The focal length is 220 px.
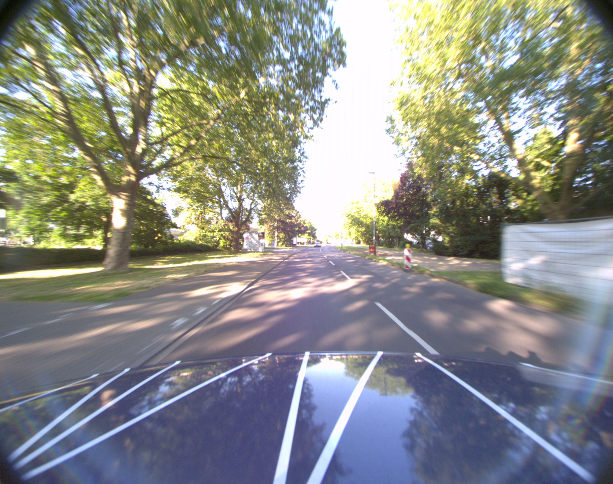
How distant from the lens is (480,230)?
18.9 metres

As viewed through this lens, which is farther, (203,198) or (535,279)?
(203,198)

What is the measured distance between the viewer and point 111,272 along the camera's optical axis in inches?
398

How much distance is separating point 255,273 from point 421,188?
25.2 metres

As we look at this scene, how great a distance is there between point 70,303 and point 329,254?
17789 millimetres

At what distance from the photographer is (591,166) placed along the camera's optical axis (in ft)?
43.5

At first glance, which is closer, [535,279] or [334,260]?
[535,279]

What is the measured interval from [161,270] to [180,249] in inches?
595

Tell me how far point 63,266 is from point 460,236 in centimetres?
2962

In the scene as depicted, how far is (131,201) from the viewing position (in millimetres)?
10906

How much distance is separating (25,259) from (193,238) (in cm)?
1950

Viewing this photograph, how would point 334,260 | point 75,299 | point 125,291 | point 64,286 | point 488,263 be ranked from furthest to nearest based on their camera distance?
point 334,260 → point 488,263 → point 64,286 → point 125,291 → point 75,299

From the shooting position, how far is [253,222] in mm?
35336

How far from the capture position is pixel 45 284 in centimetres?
813

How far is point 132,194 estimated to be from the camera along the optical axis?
10966 mm

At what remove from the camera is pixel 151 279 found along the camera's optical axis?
886 centimetres

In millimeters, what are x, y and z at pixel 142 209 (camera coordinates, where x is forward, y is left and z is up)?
(20904, 16026, 3332)

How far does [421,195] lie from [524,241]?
30091 millimetres

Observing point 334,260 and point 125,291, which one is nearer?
point 125,291

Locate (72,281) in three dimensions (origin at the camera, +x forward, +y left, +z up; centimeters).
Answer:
(857, 936, -149)

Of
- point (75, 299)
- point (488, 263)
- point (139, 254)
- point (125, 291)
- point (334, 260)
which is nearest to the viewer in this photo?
point (75, 299)

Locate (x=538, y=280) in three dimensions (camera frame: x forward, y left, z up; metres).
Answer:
(5.58, -5.98, -0.93)

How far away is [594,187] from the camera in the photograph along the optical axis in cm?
1166
